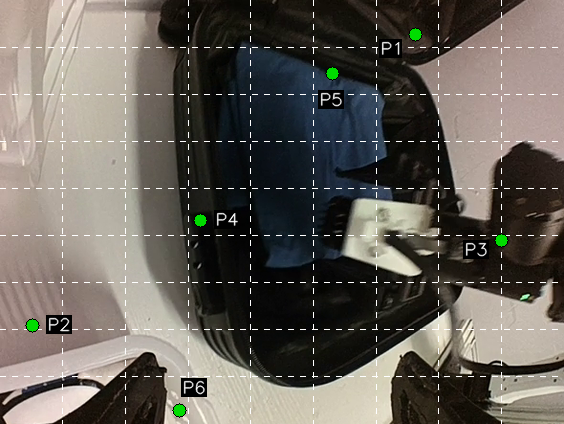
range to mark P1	0.462m
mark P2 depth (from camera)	0.209m
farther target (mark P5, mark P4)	mark P5
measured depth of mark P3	0.174m
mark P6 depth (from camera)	0.192m
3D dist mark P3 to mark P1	0.434m
